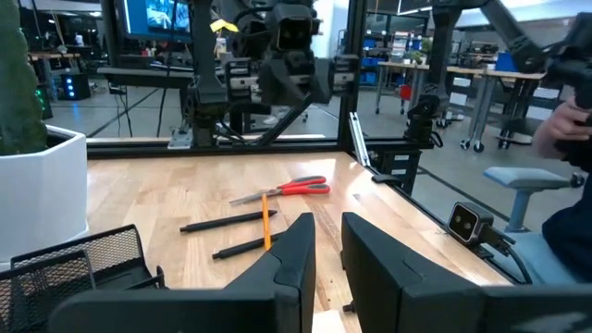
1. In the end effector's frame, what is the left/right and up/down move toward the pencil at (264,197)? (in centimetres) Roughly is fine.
Go 7 centimetres to the left and 16 centimetres down.
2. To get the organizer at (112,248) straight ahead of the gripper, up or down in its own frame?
You'd move down.
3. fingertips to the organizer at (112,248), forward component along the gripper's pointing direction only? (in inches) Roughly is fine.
7 inches from the fingertips.
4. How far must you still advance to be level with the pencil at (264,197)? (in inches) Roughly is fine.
Roughly 14 inches.
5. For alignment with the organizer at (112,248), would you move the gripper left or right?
The organizer at (112,248)? left.
